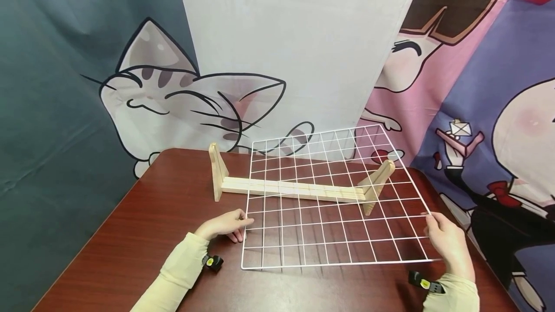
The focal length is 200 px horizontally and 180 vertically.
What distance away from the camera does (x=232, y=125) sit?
2.293 ft

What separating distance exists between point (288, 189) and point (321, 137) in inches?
9.57

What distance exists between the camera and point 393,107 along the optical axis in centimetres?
62.7

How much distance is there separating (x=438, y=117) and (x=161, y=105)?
854 mm

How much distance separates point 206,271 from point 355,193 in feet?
1.51

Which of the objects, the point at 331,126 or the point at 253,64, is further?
the point at 331,126

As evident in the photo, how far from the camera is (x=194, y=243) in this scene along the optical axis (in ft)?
1.30

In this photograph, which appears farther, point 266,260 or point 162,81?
point 162,81

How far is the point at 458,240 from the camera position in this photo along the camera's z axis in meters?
0.39

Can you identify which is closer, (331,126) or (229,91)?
(229,91)

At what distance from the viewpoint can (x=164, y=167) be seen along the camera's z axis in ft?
2.31

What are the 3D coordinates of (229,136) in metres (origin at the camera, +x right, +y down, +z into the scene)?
(-0.179, -0.080, 0.736)

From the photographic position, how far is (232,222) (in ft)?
1.50

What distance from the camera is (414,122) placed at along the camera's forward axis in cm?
64.1

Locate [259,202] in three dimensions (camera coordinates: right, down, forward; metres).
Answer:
(-0.056, 0.153, 0.605)

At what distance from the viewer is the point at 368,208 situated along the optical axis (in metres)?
0.59

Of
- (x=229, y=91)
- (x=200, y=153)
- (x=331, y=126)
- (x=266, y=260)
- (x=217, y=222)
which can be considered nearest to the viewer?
(x=217, y=222)

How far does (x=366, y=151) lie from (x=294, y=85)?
39.7 centimetres

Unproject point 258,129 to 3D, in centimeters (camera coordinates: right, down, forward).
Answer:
(-7.3, -10.7, 71.5)

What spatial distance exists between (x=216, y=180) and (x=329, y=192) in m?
0.34

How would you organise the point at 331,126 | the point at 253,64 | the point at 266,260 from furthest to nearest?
the point at 331,126
the point at 253,64
the point at 266,260

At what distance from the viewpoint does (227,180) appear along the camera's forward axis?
63.1 cm

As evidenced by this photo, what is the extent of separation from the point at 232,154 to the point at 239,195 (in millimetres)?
222
